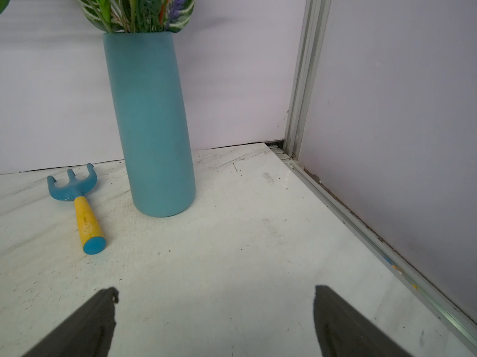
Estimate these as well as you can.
If the hand sits mid-frame, which side of it, left or right, has more room to spare because of the yellow handle?
1: left
2: right
-> 2
Suppose a toy car drives from the blue vase straight to the photo's left side. Does it have to cross the middle of the photo?
1: yes
2: no
-> 2
Which side of the blue vase would you tap to send it toward the middle of the picture, right or left?
1: right
2: left
-> 2
If you scatter-plot the objects' pixel coordinates on matplotlib's default y-up axes without inverting them, which of the blue vase or the yellow handle is plotted higher?
1: the blue vase
2: the yellow handle
-> 2
I want to add a text label beside the yellow handle on its side away from the gripper. Should it go to the right or left of the yellow handle?
1: left
2: right
-> 1
